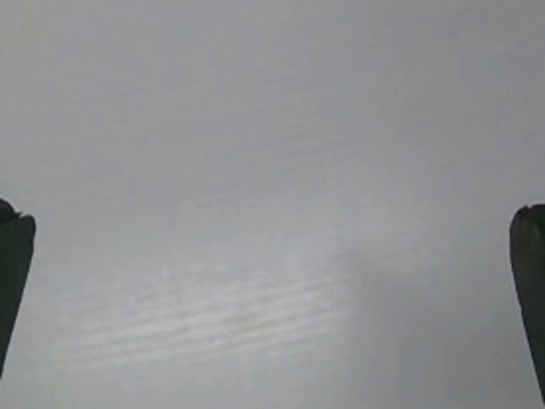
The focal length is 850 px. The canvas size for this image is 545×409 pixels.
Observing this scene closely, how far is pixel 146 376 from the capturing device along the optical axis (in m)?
0.34

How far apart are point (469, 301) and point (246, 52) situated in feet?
0.42

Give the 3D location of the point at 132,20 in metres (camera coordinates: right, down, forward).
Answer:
(-0.059, -0.078, 0.353)

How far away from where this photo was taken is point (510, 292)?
30.6 centimetres

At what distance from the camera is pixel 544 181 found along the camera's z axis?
1.006ft

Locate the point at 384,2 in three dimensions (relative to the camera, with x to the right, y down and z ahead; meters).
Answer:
(0.044, -0.079, 0.327)

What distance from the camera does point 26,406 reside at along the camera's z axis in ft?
1.14

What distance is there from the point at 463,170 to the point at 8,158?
18.8 centimetres

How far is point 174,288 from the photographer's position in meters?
0.34

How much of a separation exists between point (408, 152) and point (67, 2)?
0.528ft

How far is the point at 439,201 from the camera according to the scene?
0.32m

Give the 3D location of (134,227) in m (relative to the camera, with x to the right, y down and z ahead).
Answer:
(-0.055, 0.008, 0.344)

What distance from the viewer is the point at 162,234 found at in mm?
340

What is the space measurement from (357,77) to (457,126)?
0.04 meters

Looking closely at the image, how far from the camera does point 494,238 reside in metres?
0.31

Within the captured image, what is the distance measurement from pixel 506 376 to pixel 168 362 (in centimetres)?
12.6

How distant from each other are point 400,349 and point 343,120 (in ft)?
0.29

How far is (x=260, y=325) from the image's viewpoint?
327mm
